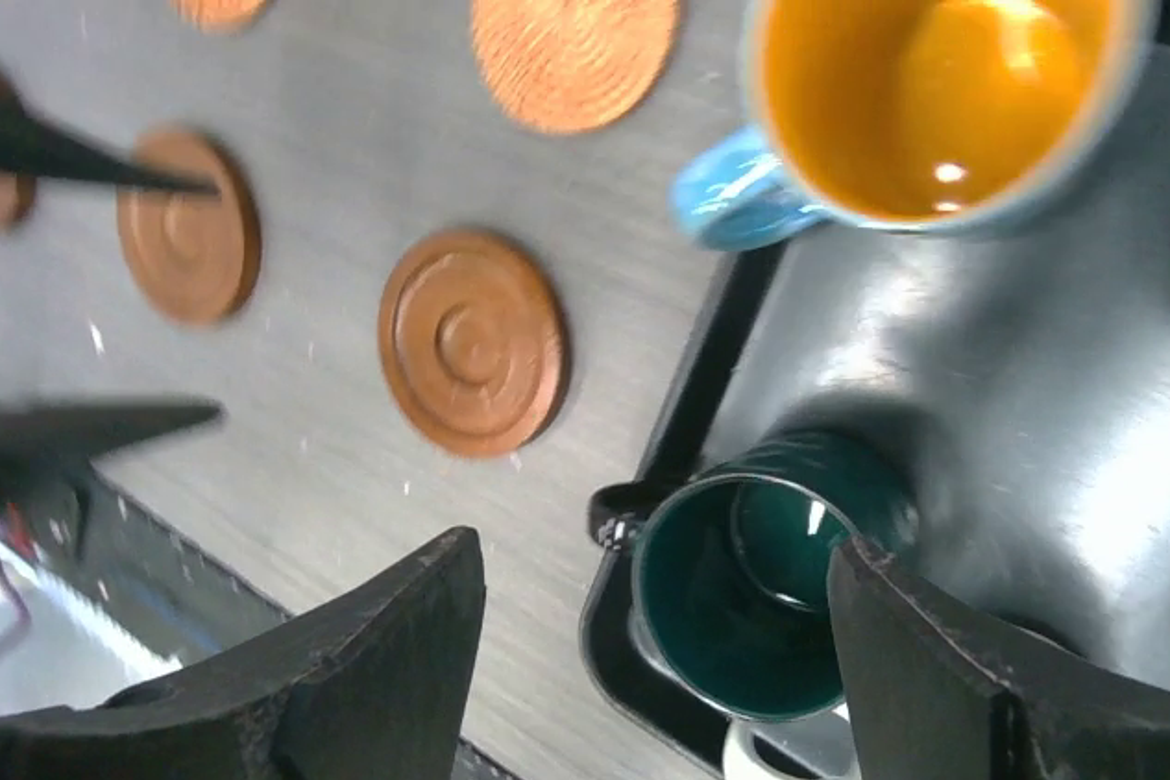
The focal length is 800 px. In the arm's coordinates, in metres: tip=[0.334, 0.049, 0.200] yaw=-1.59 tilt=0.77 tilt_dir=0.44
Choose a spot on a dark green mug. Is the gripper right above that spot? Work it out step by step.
Dark green mug: at (731, 535)
Spot straight below the gripper: (851, 409)
Gap right in the image ≈ -0.048 m
Gap up in the image ≈ -0.056 m
Image right, in the arm's axes = (cos(yaw), sin(yaw)) = (cos(-1.59), sin(-1.59)) = (-0.019, -1.000)
Image up, in the arm's axes = (-sin(yaw), cos(yaw)) = (1.000, -0.019)
Move = gap right * image right + gap up * image up = -0.048 * (-0.019, -1.000) + (-0.056) * (1.000, -0.019) = (-0.055, 0.049) m
Goal = tip + move = (0.334, 0.049) + (-0.055, 0.049) = (0.279, 0.098) m
Length of the move = sqrt((-0.055)^2 + 0.049^2) = 0.074 m
Lined up (within 0.02 m)? 0.074 >= 0.02, so no
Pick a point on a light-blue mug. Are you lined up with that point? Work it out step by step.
Light-blue mug: at (747, 198)
Spot straight below the gripper: (851, 409)
Gap right in the image ≈ -0.011 m
Gap up in the image ≈ 0.073 m
Image right, in the arm's axes = (cos(yaw), sin(yaw)) = (cos(-1.59), sin(-1.59)) = (-0.019, -1.000)
Image up, in the arm's axes = (-sin(yaw), cos(yaw)) = (1.000, -0.019)
Move = gap right * image right + gap up * image up = -0.011 * (-0.019, -1.000) + 0.073 * (1.000, -0.019) = (0.073, 0.010) m
Goal = tip + move = (0.334, 0.049) + (0.073, 0.010) = (0.407, 0.059) m
Length of the move = sqrt(0.073^2 + 0.010^2) = 0.074 m
Lined up (within 0.02 m)? 0.074 >= 0.02, so no
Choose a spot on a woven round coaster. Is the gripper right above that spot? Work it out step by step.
Woven round coaster: at (568, 54)
Spot straight below the gripper: (851, 409)
Gap right in the image ≈ -0.123 m
Gap up in the image ≈ 0.146 m
Image right, in the arm's axes = (cos(yaw), sin(yaw)) = (cos(-1.59), sin(-1.59)) = (-0.019, -1.000)
Image up, in the arm's axes = (-sin(yaw), cos(yaw)) = (1.000, -0.019)
Move = gap right * image right + gap up * image up = -0.123 * (-0.019, -1.000) + 0.146 * (1.000, -0.019) = (0.148, 0.120) m
Goal = tip + move = (0.334, 0.049) + (0.148, 0.120) = (0.482, 0.169) m
Length of the move = sqrt(0.148^2 + 0.120^2) = 0.191 m
Lined up (within 0.02 m)? 0.191 >= 0.02, so no
